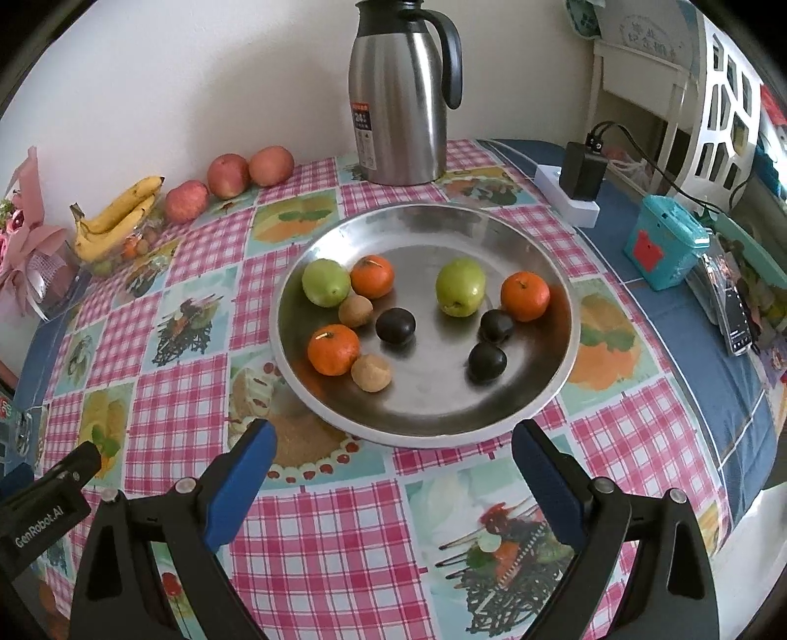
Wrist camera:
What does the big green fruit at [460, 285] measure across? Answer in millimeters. About 37 mm
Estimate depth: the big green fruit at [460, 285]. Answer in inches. About 8.3 in
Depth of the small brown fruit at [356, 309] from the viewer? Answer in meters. About 0.225 m
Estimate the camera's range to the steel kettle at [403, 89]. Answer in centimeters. About 26.2 cm
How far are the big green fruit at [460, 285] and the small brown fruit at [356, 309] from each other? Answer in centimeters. About 7.9 cm
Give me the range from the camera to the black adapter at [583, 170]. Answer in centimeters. About 24.9 cm
